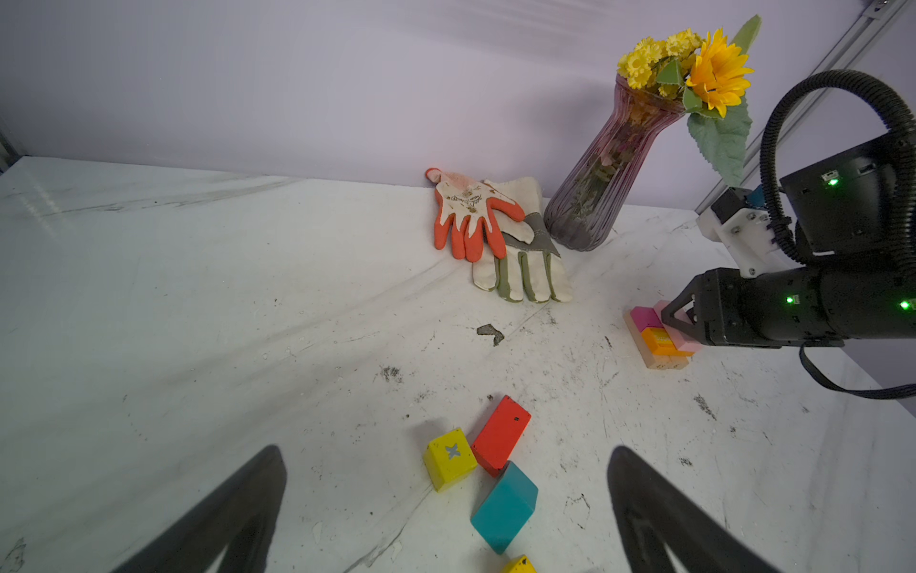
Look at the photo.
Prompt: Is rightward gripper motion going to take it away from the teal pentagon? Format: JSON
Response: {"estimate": false}

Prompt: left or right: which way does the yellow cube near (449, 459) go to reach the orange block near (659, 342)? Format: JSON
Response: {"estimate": "right"}

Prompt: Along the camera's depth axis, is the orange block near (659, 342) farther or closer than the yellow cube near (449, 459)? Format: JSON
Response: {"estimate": "farther"}

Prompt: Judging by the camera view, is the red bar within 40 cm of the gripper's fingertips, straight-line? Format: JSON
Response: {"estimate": true}

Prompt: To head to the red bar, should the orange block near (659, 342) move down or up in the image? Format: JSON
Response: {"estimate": "down"}

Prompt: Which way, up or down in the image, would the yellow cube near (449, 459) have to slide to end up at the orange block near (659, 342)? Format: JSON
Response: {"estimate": "up"}

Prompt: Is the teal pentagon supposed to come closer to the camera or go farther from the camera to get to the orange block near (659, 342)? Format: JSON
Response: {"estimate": "farther"}

